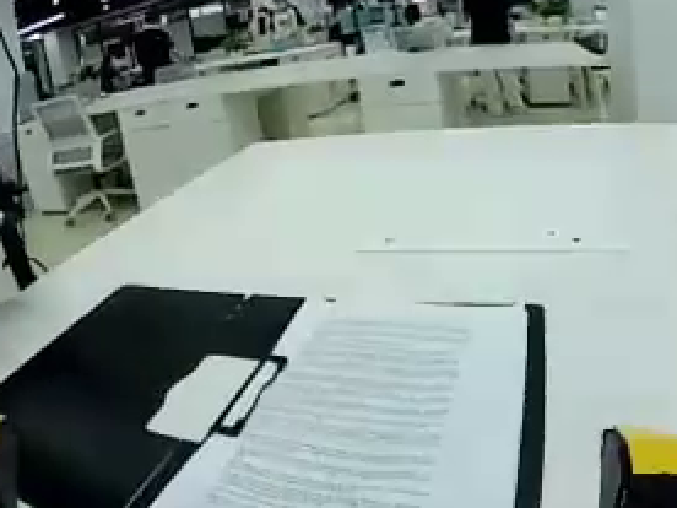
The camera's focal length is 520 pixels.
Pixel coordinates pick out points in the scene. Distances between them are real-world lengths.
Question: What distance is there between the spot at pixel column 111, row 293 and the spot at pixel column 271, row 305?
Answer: It's about 21.6cm.

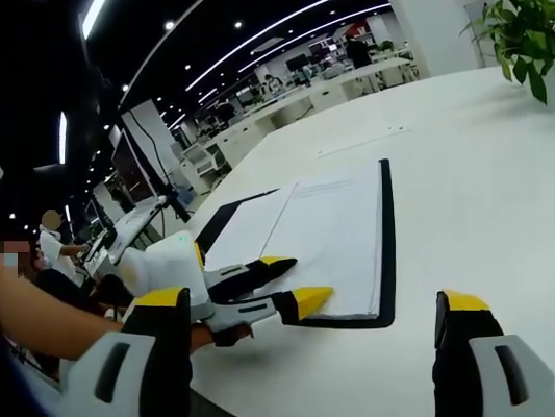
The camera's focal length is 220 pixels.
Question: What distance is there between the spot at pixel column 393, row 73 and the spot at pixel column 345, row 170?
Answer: It's about 473.6cm.

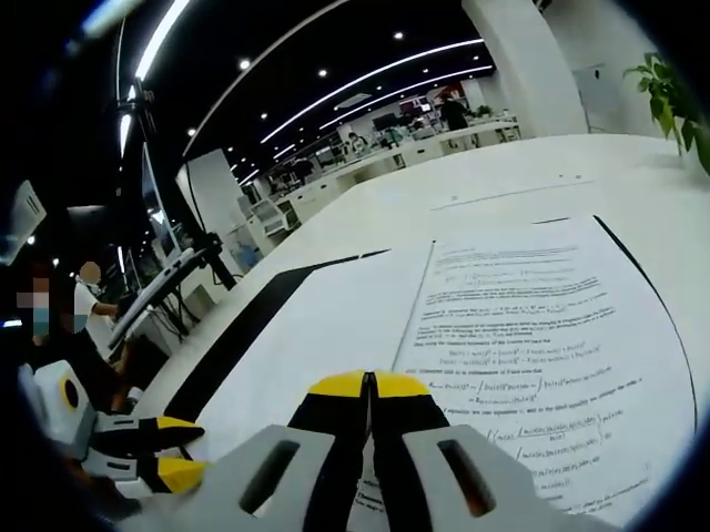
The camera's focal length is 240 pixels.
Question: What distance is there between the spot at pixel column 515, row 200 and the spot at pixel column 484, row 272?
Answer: It's about 17.9cm.

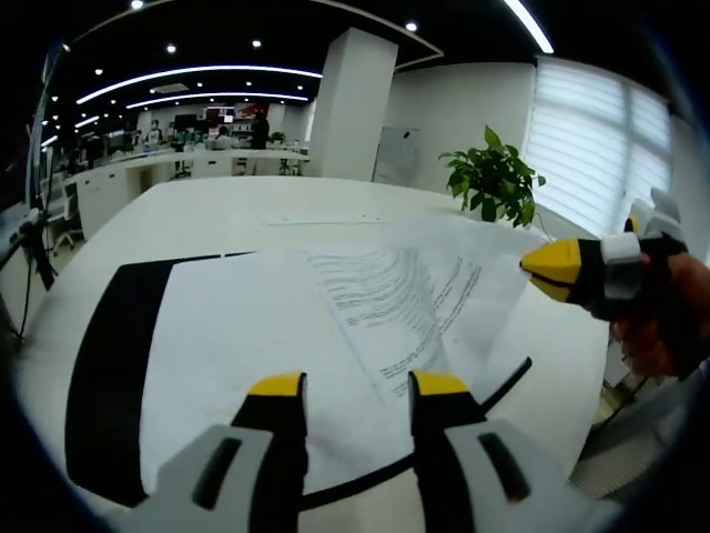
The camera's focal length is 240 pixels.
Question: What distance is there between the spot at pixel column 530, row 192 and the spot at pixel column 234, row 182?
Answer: It's about 107.4cm.

